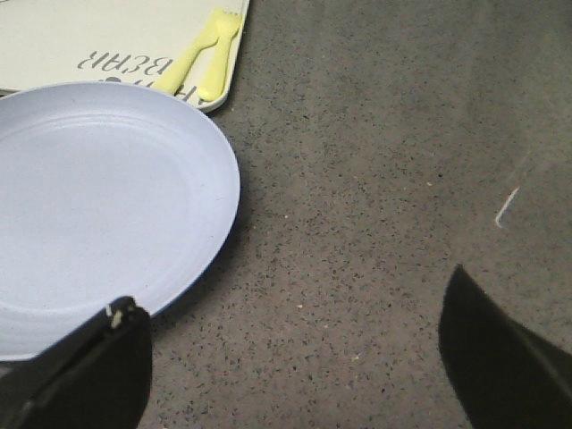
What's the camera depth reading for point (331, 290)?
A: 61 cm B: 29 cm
B
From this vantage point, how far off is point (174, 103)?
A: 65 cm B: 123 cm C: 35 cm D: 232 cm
C
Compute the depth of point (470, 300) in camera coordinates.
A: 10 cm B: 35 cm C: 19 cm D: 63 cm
A
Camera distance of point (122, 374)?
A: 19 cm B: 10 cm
B
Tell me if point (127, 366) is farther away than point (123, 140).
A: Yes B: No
B
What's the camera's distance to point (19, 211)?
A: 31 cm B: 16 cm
A
